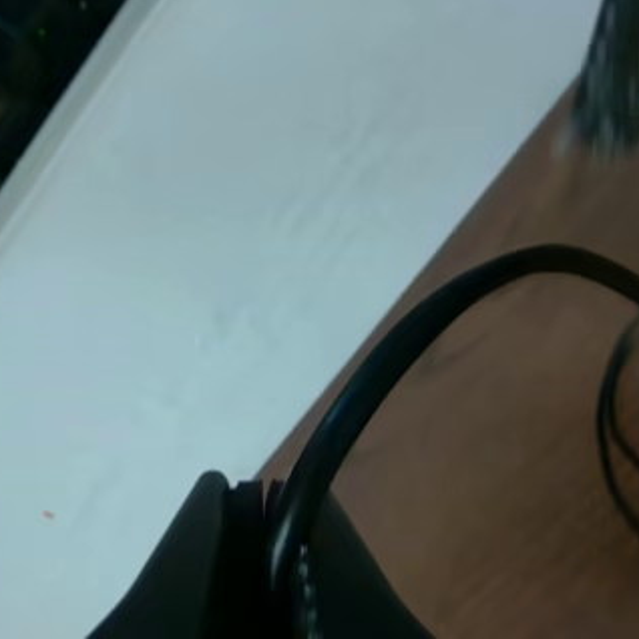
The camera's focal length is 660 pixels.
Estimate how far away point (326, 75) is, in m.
0.583
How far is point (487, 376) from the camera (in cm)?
53.3
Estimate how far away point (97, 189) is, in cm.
57.3
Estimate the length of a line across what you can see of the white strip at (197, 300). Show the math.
True size ≈ 37.3 cm
Edge pixels: (23, 164), (317, 395)
Size in the image = √((317 - 23)² + (395 - 164)²) = 374 px
